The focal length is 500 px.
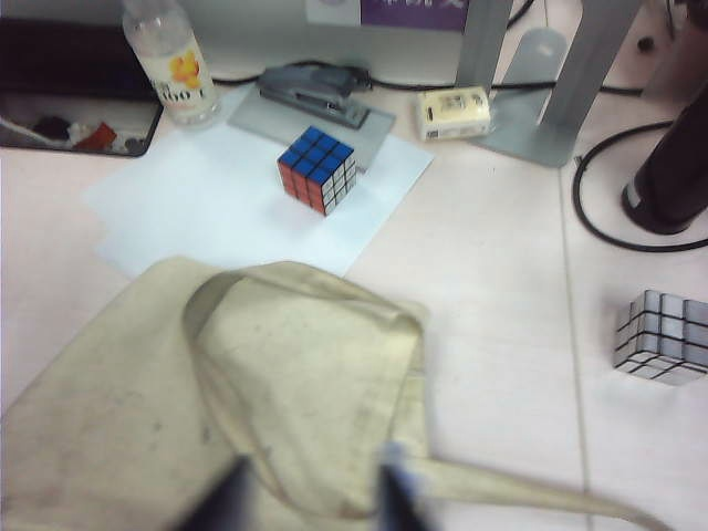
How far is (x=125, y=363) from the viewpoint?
0.446 meters

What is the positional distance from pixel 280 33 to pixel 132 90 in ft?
0.680

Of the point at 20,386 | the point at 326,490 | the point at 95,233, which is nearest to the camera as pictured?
the point at 326,490

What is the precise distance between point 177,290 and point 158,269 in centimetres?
3.0

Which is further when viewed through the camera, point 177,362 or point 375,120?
point 375,120

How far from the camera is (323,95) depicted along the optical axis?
1.946 ft

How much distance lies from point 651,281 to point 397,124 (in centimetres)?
32.7

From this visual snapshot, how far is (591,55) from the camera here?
51.0 cm

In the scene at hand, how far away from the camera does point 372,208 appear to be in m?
0.557

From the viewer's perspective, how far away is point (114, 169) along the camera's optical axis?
1.927ft

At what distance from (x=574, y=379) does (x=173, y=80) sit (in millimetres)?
505

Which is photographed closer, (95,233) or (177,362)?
(177,362)

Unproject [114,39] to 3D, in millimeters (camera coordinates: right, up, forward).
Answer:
(-284, 259, 583)

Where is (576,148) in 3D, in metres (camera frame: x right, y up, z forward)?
(0.253, 0.134, 0.590)

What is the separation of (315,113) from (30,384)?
0.408m

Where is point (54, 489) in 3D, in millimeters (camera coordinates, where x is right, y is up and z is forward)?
(-244, -180, 401)

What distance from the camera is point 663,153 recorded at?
0.484 metres

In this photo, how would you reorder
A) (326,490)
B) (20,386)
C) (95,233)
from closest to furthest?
1. (326,490)
2. (20,386)
3. (95,233)

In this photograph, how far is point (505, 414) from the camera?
45.2cm

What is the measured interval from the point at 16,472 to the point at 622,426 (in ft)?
1.676

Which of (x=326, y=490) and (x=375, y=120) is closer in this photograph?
(x=326, y=490)

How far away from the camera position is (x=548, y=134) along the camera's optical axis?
0.597 m

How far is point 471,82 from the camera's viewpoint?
0.603 metres
